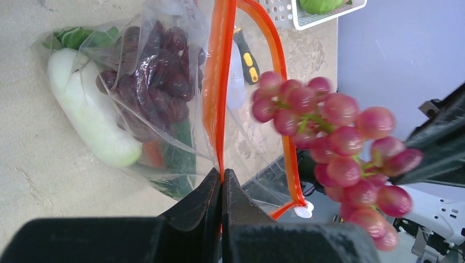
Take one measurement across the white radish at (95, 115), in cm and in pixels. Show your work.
Real size ≈ 12.9 cm
Opposite edges: (57, 50), (125, 166)
Size in the image = √((125 − 57)² + (166 − 50)²) = 134 px
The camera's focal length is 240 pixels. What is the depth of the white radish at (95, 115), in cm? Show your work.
Distance from the camera = focal length × real size ÷ size in the image = 240 × 12.9 ÷ 134 = 23.1 cm
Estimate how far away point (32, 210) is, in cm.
26.6
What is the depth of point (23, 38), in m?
0.23
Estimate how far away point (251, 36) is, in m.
0.44
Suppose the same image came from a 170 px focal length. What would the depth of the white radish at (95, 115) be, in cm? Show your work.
Distance from the camera = focal length × real size ÷ size in the image = 170 × 12.9 ÷ 134 = 16.4 cm
